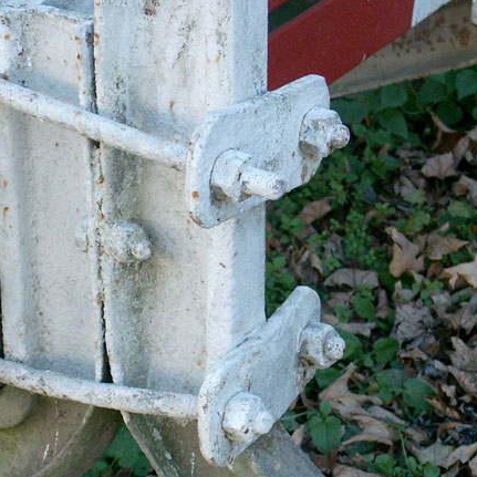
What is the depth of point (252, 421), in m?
1.572
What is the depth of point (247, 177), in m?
1.398
